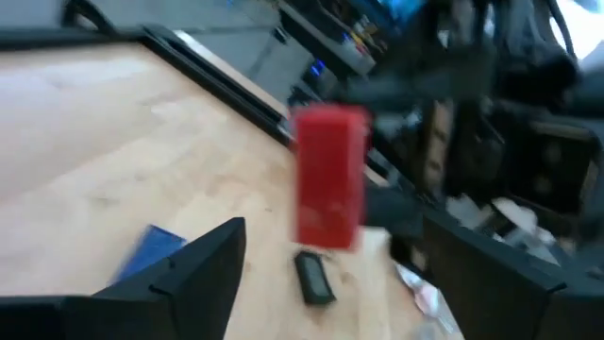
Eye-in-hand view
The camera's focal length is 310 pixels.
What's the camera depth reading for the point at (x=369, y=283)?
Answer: 411 millimeters
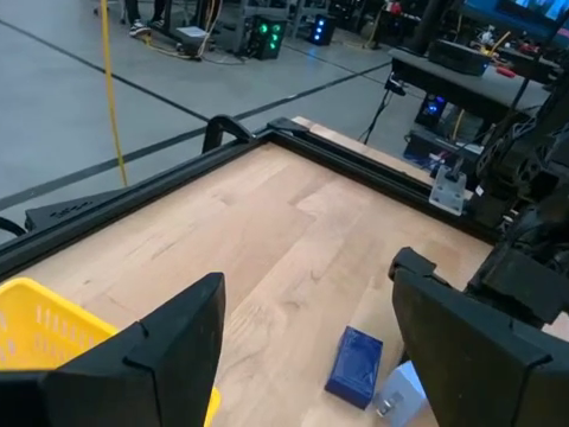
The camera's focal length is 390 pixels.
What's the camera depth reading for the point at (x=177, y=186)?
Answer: 468 millimeters
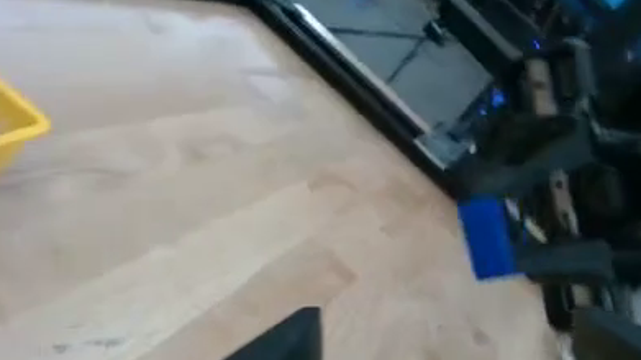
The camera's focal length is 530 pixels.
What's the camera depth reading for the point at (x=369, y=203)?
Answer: 517 millimeters
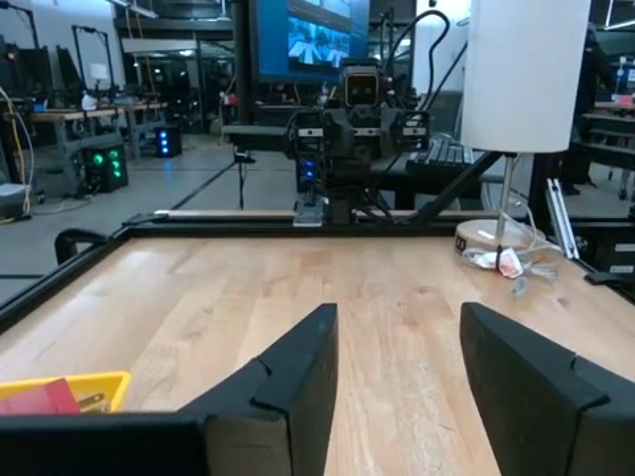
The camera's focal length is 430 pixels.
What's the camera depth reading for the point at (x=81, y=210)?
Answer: 3902 millimeters
